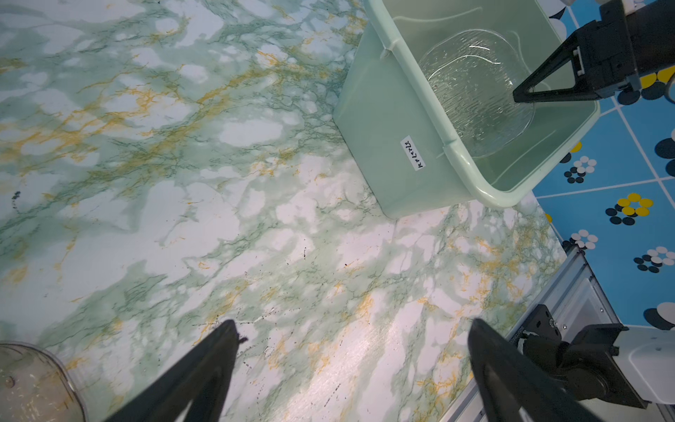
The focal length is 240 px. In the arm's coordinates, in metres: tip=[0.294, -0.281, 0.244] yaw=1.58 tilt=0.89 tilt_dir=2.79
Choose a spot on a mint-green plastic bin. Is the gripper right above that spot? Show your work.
Mint-green plastic bin: pixel (387, 109)
Where the gripper would land: (276, 303)
Error right in the image ≈ 0.089 m
Error up in the image ≈ 0.197 m
Image right, in the arm's axes = (cos(yaw), sin(yaw)) = (cos(1.58), sin(1.58)) = (-0.009, 1.000)
Image up, in the arm's axes = (-sin(yaw), cos(yaw)) = (-1.000, -0.009)
Move = error right × image right + error up × image up = 0.089 × (-0.009, 1.000) + 0.197 × (-1.000, -0.009) = (-0.198, 0.087) m
New position = tip + move = (0.294, -0.281) + (-0.198, 0.087) = (0.096, -0.194) m
Length of the move = √((-0.198)² + 0.087²) = 0.216 m
Lined up (within 0.02 m)? 0.216 ≥ 0.02, so no
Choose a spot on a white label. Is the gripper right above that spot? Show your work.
White label: pixel (409, 145)
Where the gripper would land: (276, 303)
Error right in the image ≈ 0.114 m
Error up in the image ≈ 0.158 m
Image right, in the arm's axes = (cos(yaw), sin(yaw)) = (cos(1.58), sin(1.58)) = (-0.009, 1.000)
Image up, in the arm's axes = (-sin(yaw), cos(yaw)) = (-1.000, -0.009)
Move = error right × image right + error up × image up = 0.114 × (-0.009, 1.000) + 0.158 × (-1.000, -0.009) = (-0.159, 0.113) m
New position = tip + move = (0.294, -0.281) + (-0.159, 0.113) = (0.135, -0.168) m
Length of the move = √((-0.159)² + 0.113²) = 0.195 m
Lined up (within 0.02 m)? 0.195 ≥ 0.02, so no
